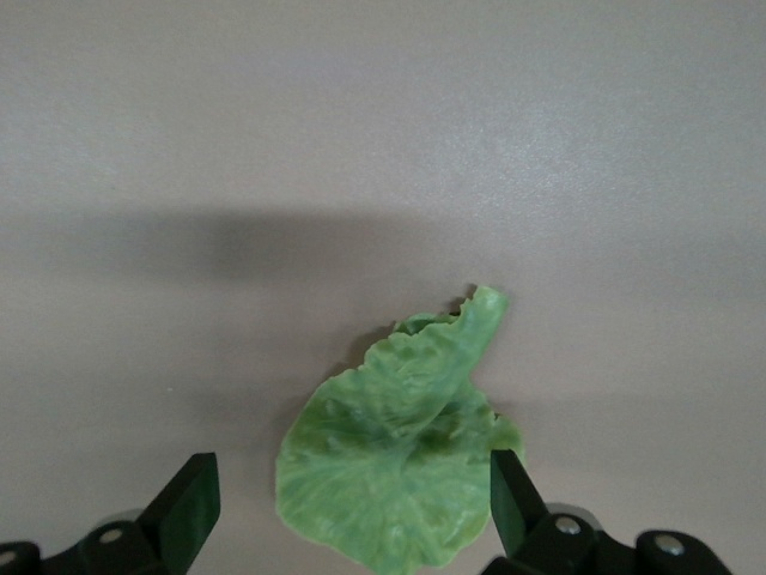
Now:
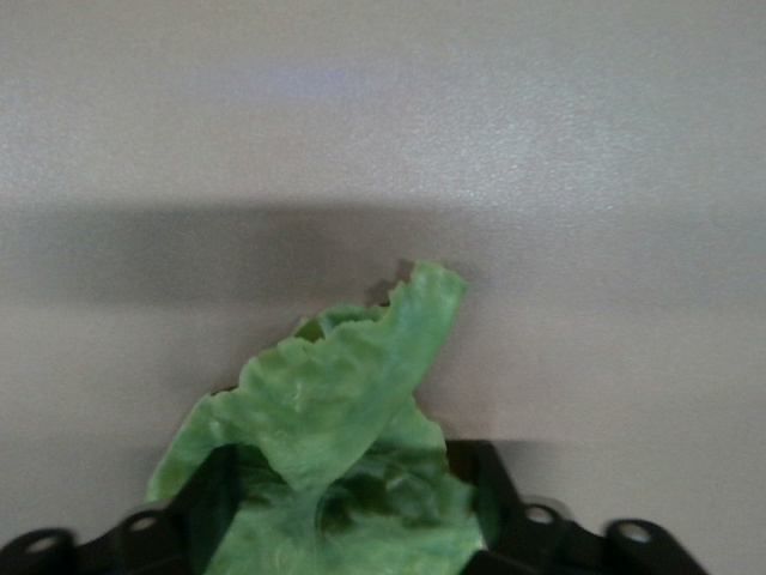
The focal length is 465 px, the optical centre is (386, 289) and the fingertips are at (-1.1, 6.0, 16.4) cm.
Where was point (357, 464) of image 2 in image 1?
[433, 423]
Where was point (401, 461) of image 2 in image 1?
[461, 419]
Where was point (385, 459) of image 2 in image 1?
[449, 417]
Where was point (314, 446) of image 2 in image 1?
[407, 405]
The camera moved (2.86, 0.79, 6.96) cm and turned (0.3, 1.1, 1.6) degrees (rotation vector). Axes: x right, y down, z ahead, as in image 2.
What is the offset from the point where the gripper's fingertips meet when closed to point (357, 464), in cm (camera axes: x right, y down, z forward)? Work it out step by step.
In image 1: (433, 423)
Lens distortion: small
Corrected for the turn = (433, 423) rotated by (-0.3, -1.1, -1.6) degrees = (428, 424)
Disparity in x = 428 - 357 = 71 px
Pixels from centre = 428 - 386 = 42 px
Depth = (focal length * move right - pixels from centre * move ahead) / disparity = (465 * 2.86 - 42 * 6.96) / 71 = (1329.9 - 292.32) / 71 = 1037.58 / 71 = 14.6 cm
Right of the camera = (x - centre x) * depth / focal length = (357 - 386) * 14.6 / 465 = -0.9 cm
Down from the camera = (y - centre y) * depth / focal length = (464 - 289) * 14.6 / 465 = 5.5 cm
From the fingertips = (right, down, depth) - fingertips = (-0.9, 5.5, 14.6) - (-1.1, 6.0, 16.4) = (0.2, -0.5, -1.8) cm
Would closing now pinch that exact spot? yes
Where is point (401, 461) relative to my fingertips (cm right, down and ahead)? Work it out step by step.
In image 1: (461, 419)
Lens distortion: small
Corrected for the turn = (461, 419) rotated by (-0.3, -1.1, -1.6) degrees = (456, 419)
Disparity in x = 456 - 401 = 55 px
Pixels from centre = 456 - 386 = 70 px
Depth = (focal length * move right - pixels from centre * move ahead) / disparity = (465 * 2.86 - 70 * 6.96) / 55 = (1329.9 - 487.2) / 55 = 842.7 / 55 = 15.3 cm
Right of the camera = (x - centre x) * depth / focal length = (401 - 386) * 15.3 / 465 = 0.5 cm
Down from the camera = (y - centre y) * depth / focal length = (461 - 289) * 15.3 / 465 = 5.7 cm
From the fingertips = (right, down, depth) - fingertips = (0.5, 5.7, 15.3) - (-1.1, 6.0, 16.4) = (1.6, -0.3, -1.1) cm
Would closing now pinch that exact spot? yes
